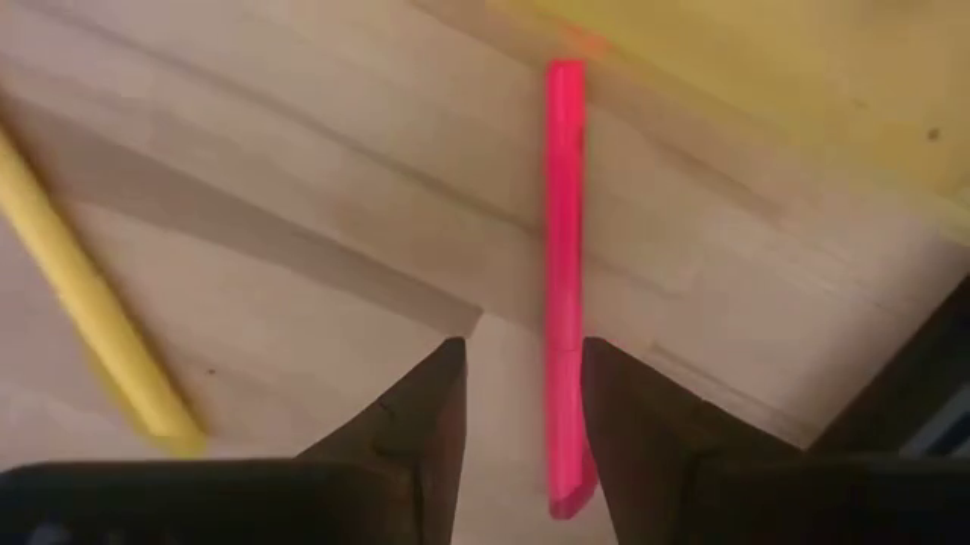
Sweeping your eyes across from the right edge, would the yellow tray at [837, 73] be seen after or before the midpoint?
before

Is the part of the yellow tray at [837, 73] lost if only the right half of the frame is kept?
no

